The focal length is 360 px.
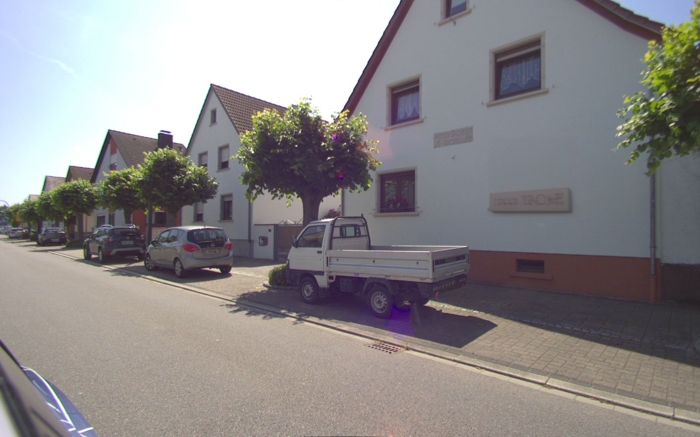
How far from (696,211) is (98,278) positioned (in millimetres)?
15386

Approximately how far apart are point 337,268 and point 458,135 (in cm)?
598

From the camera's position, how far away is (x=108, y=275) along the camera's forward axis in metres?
12.2

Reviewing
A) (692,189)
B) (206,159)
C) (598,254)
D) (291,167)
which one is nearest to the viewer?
(692,189)

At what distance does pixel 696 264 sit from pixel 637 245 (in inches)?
36.7

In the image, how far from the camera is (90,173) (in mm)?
45951

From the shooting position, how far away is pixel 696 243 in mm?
7106

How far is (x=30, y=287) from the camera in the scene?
9.31m

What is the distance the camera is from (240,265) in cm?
1493

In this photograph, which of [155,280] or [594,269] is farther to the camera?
[155,280]

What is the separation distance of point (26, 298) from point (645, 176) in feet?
43.6

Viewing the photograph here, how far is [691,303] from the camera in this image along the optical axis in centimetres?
707

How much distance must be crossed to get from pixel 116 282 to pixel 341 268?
763cm

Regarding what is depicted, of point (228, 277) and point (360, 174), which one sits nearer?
point (360, 174)

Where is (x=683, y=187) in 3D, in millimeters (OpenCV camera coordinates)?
(6764, -584, 7265)

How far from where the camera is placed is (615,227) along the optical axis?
7896mm

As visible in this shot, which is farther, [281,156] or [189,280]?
[189,280]

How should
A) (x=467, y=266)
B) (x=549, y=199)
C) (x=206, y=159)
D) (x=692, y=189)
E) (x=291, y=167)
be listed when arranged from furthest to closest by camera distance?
(x=206, y=159), (x=291, y=167), (x=549, y=199), (x=692, y=189), (x=467, y=266)

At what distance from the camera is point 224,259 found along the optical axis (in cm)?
1180

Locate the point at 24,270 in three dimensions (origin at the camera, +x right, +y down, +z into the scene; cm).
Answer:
(-1150, 188, 1308)

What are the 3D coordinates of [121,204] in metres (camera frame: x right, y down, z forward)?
(-12.22, -0.70, 19.92)

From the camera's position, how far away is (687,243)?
7.19 meters

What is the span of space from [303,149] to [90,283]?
710 centimetres
